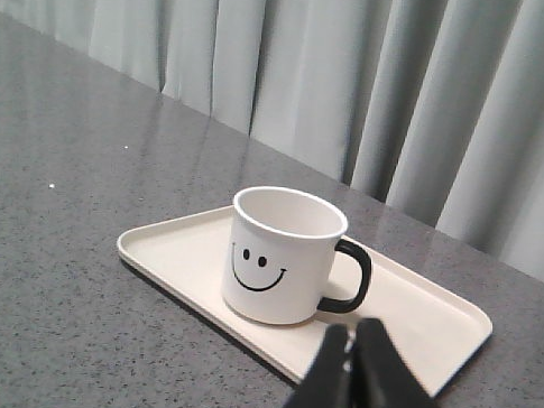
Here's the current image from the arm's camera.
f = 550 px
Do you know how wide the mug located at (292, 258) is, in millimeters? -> 114
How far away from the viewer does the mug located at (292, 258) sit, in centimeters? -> 41.5
